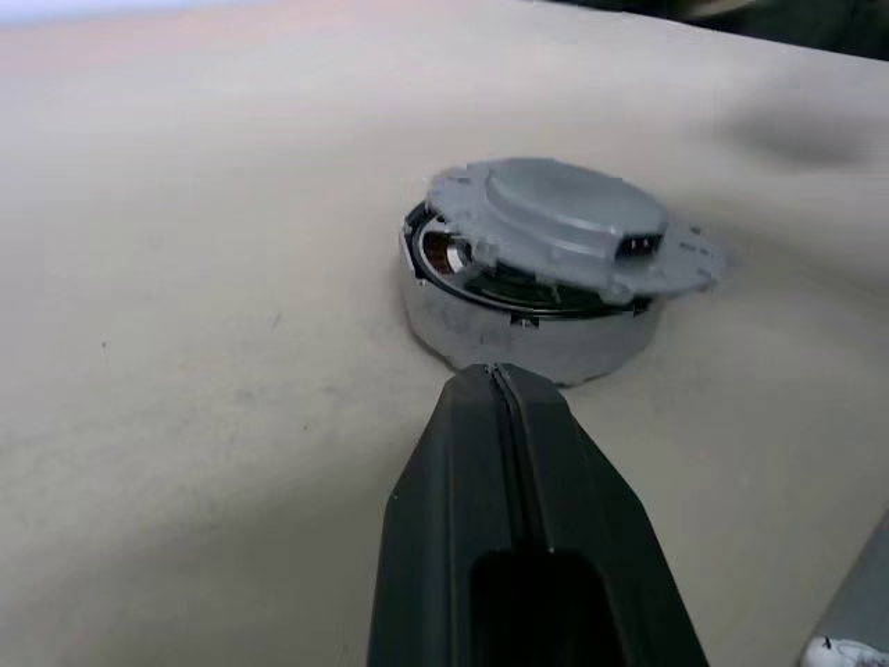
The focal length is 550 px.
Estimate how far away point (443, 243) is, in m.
0.175
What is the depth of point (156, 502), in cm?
13.3
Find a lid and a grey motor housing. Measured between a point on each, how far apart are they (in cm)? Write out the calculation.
Lid: pixel (566, 223), depth ≈ 15.1 cm
Grey motor housing: pixel (545, 264), depth ≈ 15.1 cm
Gap in the image plane ≈ 1.3 cm
Depth gap = 15.1 - 15.1 = 0.0 cm
Straight-line distance = sqrt(gap in the image plane^2 + depth gap^2) = sqrt(1.3^2 + 0.0^2) = 1.3 cm
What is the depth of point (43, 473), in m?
0.138
